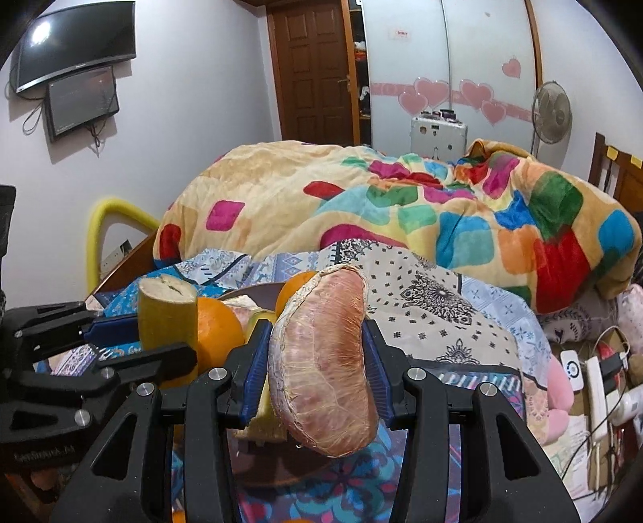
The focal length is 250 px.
Operator: What's the distance to pixel (161,155) from the camera position, in metres?
Robot: Around 1.177 m
Operator: How far does pixel (296,344) lie from the point of view of this shot, in metres?
Robot: Around 0.101 m
Operator: Give me the depth of pixel (503,186). In metres, please.
Robot: Around 0.511 m
Operator: Give me the depth of pixel (416,151). In metres, please.
Robot: Around 1.347 m
